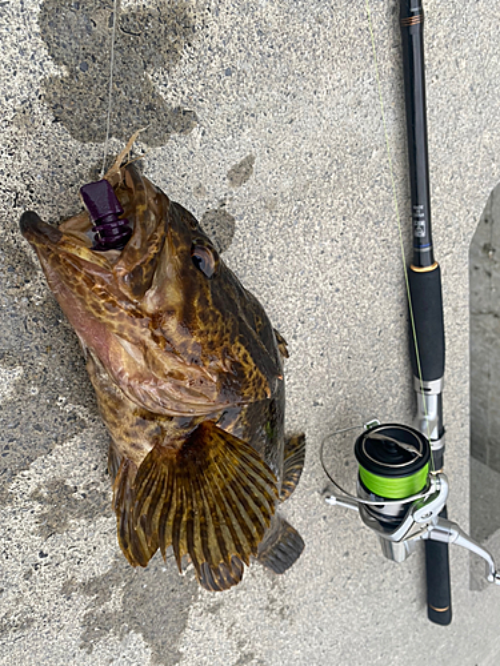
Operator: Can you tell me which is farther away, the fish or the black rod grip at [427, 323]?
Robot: The black rod grip.
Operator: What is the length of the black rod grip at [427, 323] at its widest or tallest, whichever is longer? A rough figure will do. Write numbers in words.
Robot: Ten centimetres.
